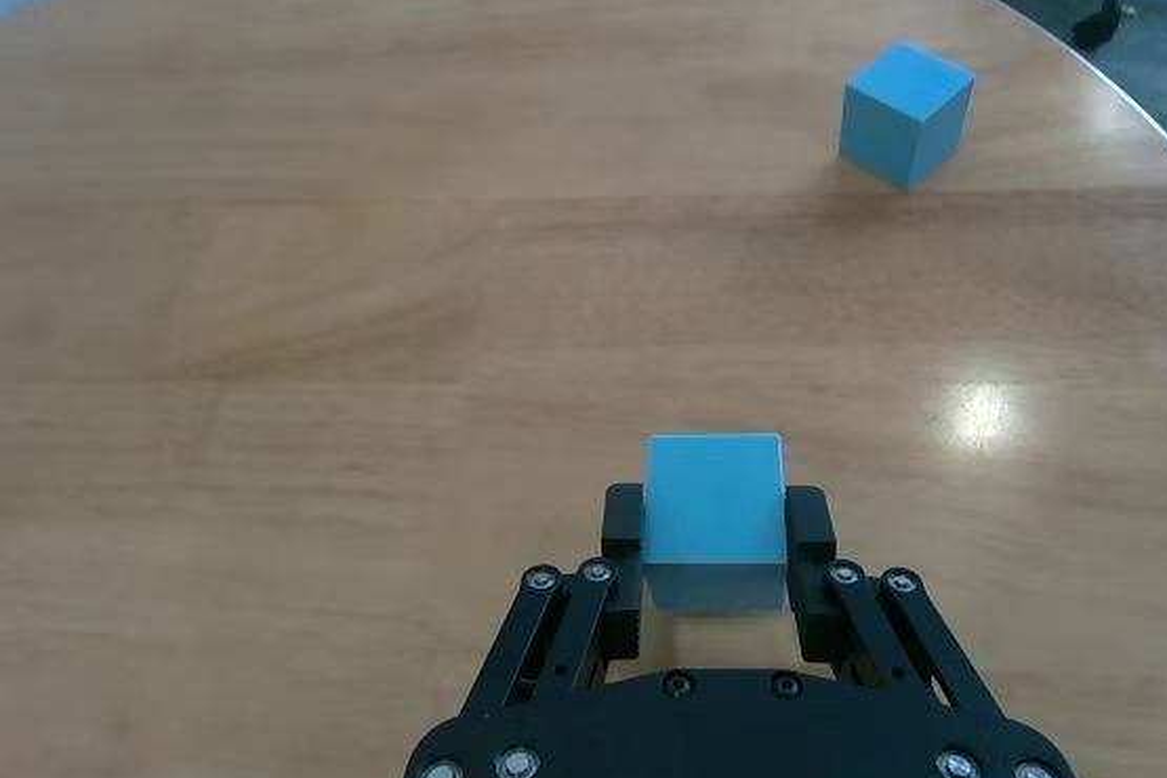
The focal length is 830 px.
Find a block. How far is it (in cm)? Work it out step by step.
Location: (905, 112)
Opposite edges: (877, 174), (931, 55)
Size in pixels = √((931 - 877)² + (174 - 55)²) = 131 px
Real size ≈ 4.1 cm
Depth = focal length × real size / size in pixels = 830 × 4.1 / 131 = 26.0 cm
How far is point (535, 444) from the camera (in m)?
0.231
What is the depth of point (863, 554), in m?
0.203
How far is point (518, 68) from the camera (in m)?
0.337
